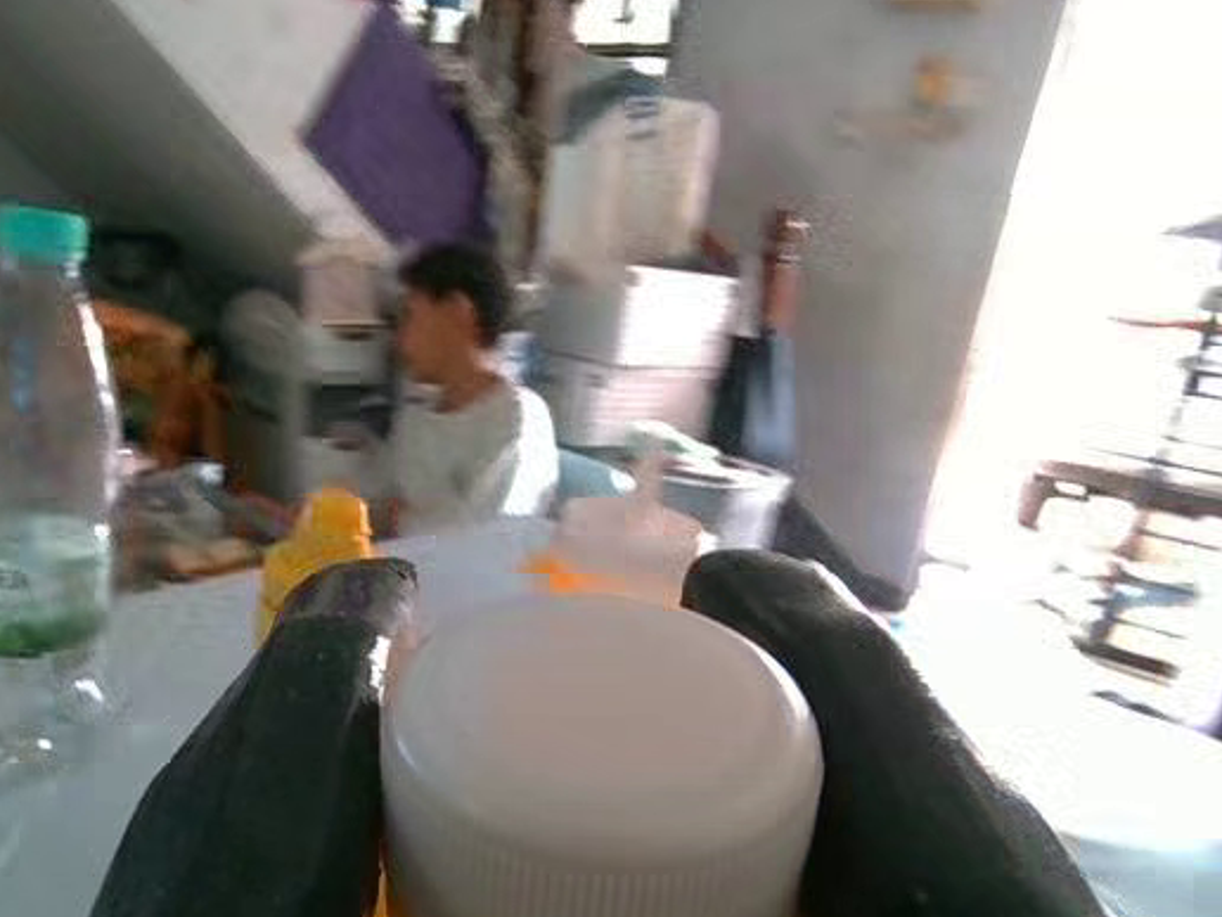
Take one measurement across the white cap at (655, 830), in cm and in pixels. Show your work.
True span ≈ 2.7 cm
Edge pixels: (389, 830), (811, 830)
Span in the image = 811 - 389 = 422 px
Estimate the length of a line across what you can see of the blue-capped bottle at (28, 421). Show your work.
True span ≈ 21.3 cm
Edge pixels: (28, 207), (28, 771)
Span in the image = 771 - 207 = 564 px
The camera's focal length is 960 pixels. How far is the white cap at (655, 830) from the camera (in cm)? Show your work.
Distance = focal length × true span / span in the image = 960 × 2.7 / 422 = 6.1 cm
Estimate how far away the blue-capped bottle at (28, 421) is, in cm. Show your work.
Distance = focal length × true span / span in the image = 960 × 21.3 / 564 = 36.3 cm
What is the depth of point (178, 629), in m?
0.510
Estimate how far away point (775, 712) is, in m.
0.065
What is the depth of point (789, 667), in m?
0.074
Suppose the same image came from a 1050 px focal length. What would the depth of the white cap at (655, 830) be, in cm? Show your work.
Distance = focal length × true span / span in the image = 1050 × 2.7 / 422 = 6.7 cm
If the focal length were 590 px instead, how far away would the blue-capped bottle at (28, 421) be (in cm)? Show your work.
Distance = focal length × true span / span in the image = 590 × 21.3 / 564 = 22.3 cm
